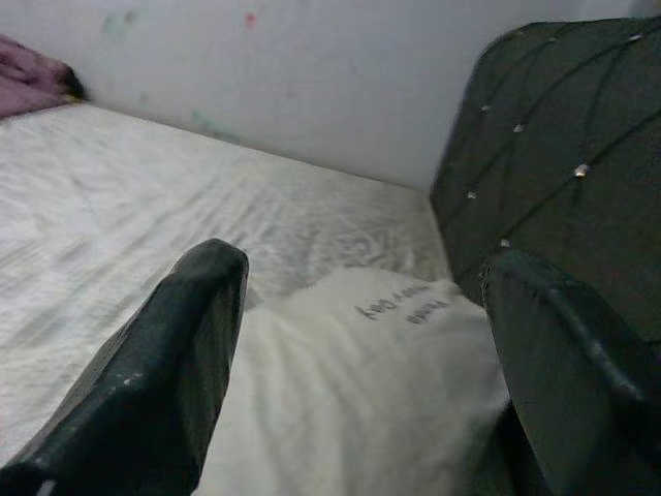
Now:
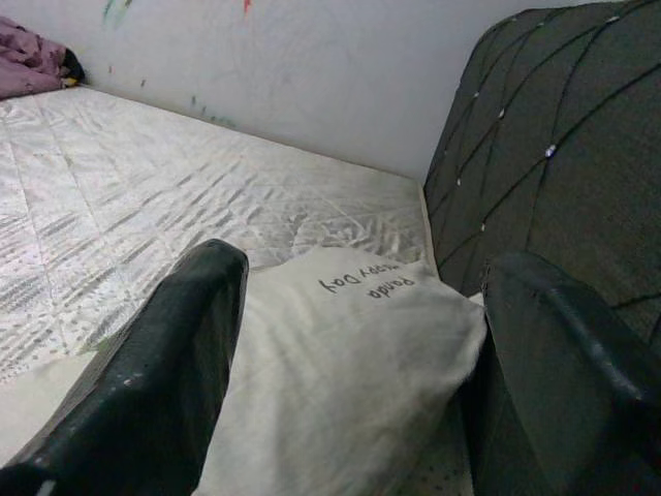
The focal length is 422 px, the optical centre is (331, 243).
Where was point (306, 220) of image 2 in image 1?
[318, 236]
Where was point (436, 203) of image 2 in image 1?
[447, 215]
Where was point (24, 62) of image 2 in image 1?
[21, 79]
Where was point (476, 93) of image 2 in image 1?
[484, 106]
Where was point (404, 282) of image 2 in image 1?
[438, 304]
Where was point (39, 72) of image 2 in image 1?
[37, 89]
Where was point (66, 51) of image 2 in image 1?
[64, 67]
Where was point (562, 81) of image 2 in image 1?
[588, 99]
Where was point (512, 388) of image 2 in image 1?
on the gripper
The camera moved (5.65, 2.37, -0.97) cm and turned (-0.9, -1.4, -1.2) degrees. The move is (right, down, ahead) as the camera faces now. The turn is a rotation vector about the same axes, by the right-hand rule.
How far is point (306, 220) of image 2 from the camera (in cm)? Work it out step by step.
Same point in image 1: (318, 236)
Lens distortion: small
Corrected for the turn = (318, 236) rotated by (0.9, 1.4, 1.2) degrees = (329, 229)
Shift in x = 329 − 306 = 23 px
Pixels from centre = 329 − 331 = -2 px
Depth = (focal length × move right − pixels from centre × move ahead) / shift = (422 × 5.65 − (-2) × (-0.97)) / 23 = (2384.3 − 1.94) / 23 = 2382.36 / 23 = 103.6 cm
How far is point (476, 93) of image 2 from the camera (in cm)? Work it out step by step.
Same point in image 1: (484, 106)
Lens distortion: small
Corrected for the turn = (484, 106) rotated by (0.9, 1.4, 1.2) degrees = (500, 101)
Shift in x = 500 − 476 = 24 px
Pixels from centre = 500 − 331 = 169 px
Depth = (focal length × move right − pixels from centre × move ahead) / shift = (422 × 5.65 − 169 × (-0.97)) / 24 = (2384.3 − (-163.93)) / 24 = 2548.23 / 24 = 106.2 cm
